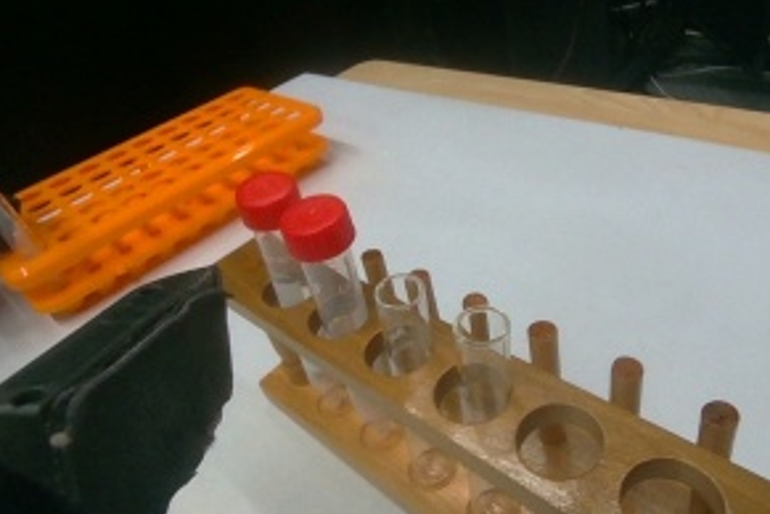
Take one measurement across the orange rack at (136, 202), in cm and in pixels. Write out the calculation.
Physical span: about 23.3 cm
Edge pixels: (2, 275), (319, 116)
Span in the image = sqrt((319 - 2)^2 + (275 - 116)^2) = 355 px
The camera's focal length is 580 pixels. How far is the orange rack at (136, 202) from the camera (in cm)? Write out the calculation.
Distance = focal length * physical span / span in the image = 580 * 23.3 / 355 = 38.1 cm
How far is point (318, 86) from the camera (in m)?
0.633
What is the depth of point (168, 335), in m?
0.072
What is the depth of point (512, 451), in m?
0.149
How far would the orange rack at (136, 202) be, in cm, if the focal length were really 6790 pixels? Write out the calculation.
Distance = focal length * physical span / span in the image = 6790 * 23.3 / 355 = 445.7 cm
